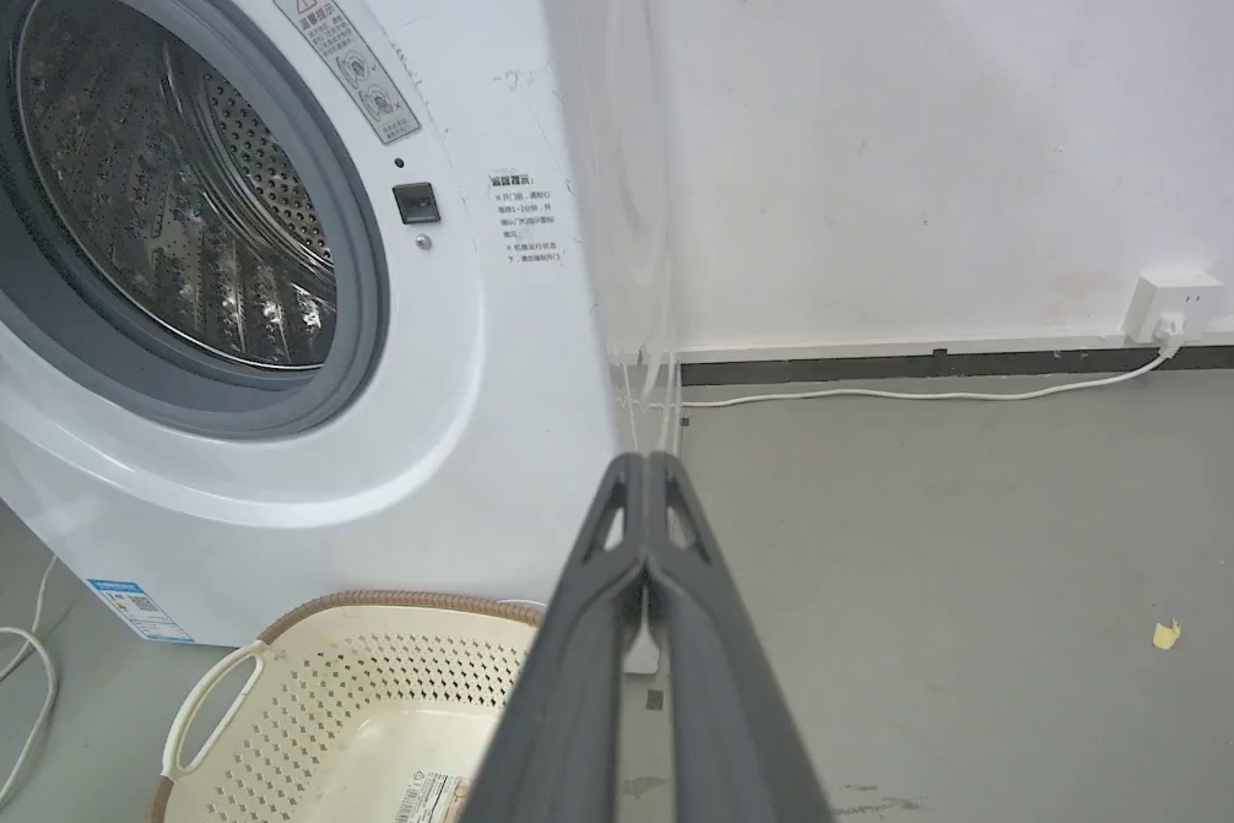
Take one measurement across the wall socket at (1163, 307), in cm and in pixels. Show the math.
Physical size ~ 11.6 cm
Edge pixels: (1130, 307), (1221, 307)
Apparent size = 1221 - 1130 = 91 px
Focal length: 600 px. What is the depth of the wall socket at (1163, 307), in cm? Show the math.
Distance from the camera = focal length * physical size / apparent size = 600 * 11.6 / 91 = 76.5 cm
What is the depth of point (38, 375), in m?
0.464
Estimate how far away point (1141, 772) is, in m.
0.484
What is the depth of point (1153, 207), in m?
0.751
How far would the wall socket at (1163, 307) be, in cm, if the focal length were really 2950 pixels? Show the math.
Distance from the camera = focal length * physical size / apparent size = 2950 * 11.6 / 91 = 376.0 cm
